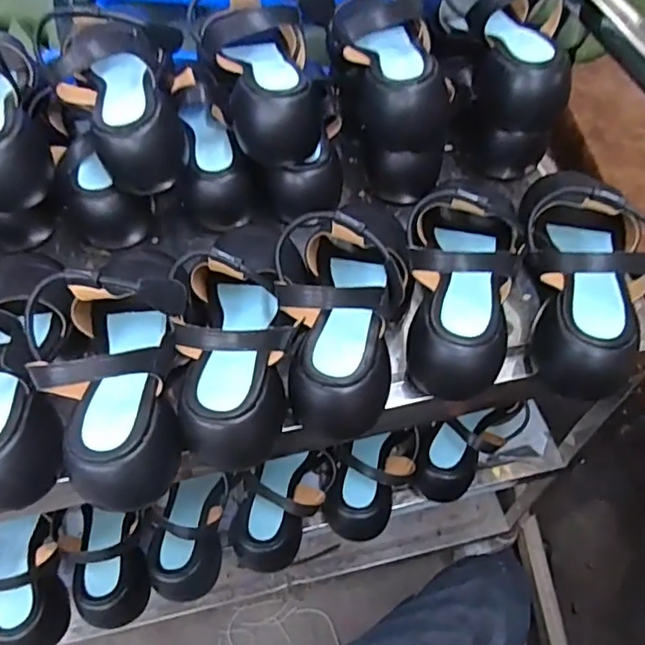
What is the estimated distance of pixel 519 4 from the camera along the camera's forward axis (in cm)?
64.4

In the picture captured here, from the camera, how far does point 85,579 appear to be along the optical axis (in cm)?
59.5

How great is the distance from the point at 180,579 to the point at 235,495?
122 millimetres

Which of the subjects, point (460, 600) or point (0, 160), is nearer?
point (0, 160)

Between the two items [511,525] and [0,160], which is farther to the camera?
[511,525]

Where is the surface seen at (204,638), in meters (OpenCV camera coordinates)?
(-0.215, 0.580, 0.984)

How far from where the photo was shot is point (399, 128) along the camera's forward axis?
554 mm

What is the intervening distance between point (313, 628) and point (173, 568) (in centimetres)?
51.9

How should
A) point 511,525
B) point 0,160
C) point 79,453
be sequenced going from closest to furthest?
point 79,453 → point 0,160 → point 511,525

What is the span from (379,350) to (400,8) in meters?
0.30

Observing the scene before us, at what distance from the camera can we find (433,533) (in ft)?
3.03

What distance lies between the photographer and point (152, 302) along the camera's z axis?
0.42 metres

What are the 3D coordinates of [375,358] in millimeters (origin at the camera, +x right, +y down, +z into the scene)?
(40, 30, 431)

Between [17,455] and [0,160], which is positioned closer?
[17,455]

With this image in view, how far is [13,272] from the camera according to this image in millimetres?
545

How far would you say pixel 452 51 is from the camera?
638mm

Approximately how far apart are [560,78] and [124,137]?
0.39m

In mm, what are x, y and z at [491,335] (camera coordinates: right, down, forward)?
(129, 14, 435)

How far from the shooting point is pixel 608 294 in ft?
1.50

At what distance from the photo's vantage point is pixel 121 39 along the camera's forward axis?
1.690 feet

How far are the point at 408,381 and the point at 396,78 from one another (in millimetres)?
267

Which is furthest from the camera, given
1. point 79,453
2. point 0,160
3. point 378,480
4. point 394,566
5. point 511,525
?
point 394,566

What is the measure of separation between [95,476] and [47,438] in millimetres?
67
